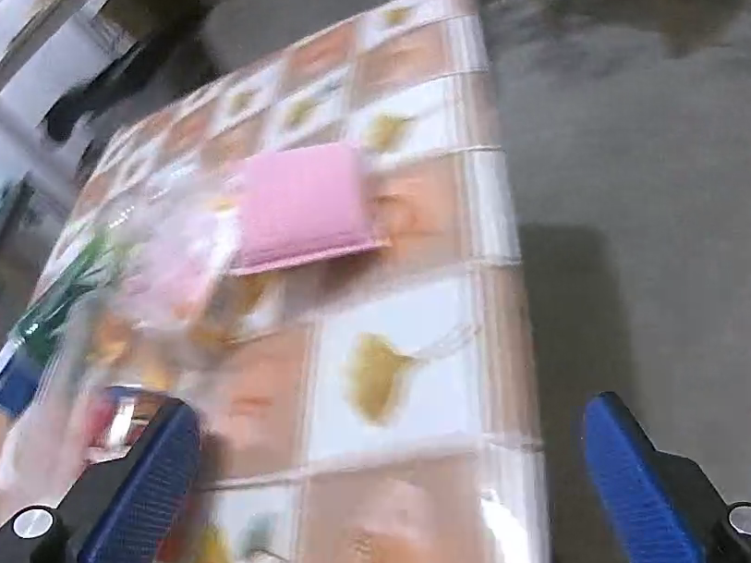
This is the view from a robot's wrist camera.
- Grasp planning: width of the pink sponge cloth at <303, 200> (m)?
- ~0.078 metres
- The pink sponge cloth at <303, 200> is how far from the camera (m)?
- ~0.329 metres
